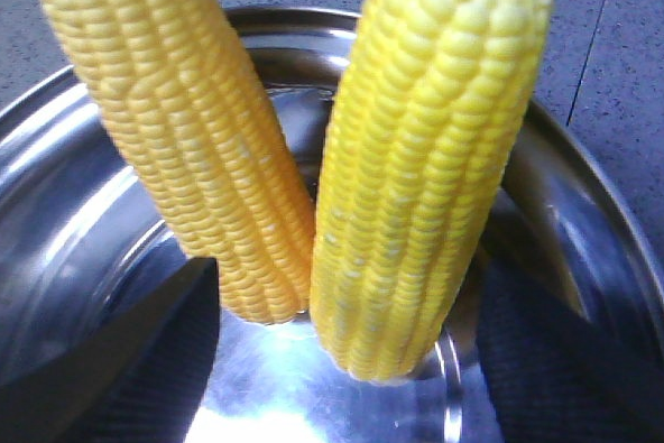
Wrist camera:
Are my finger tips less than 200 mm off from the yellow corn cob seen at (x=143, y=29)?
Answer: yes
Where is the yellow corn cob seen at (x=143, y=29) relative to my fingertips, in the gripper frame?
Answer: 52 mm to the left, 52 mm up, 39 mm forward
